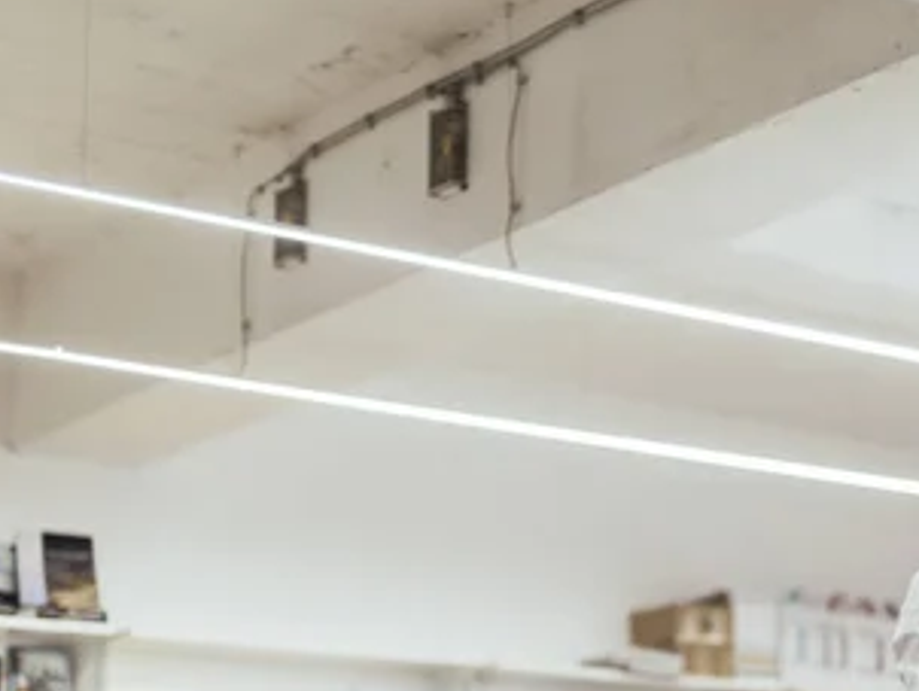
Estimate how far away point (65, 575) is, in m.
7.27
